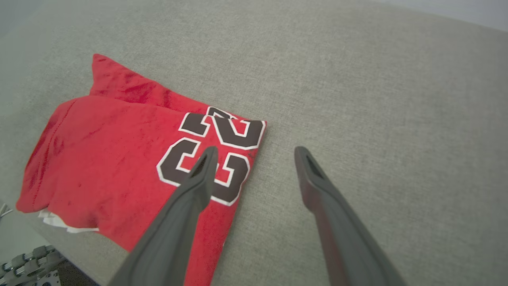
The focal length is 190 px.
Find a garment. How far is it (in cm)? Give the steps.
Position in the image: (127, 135)
Opposite edges: (112, 239), (172, 91)
Size in pixels = sqrt((172 - 112)**2 + (239 - 91)**2) = 160 px
True size ~ 15.6 cm
Distance = focal length * true size / size in pixels = 190 * 15.6 / 160 = 18.5 cm
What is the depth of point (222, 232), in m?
0.157
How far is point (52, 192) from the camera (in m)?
0.174
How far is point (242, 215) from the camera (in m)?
0.176
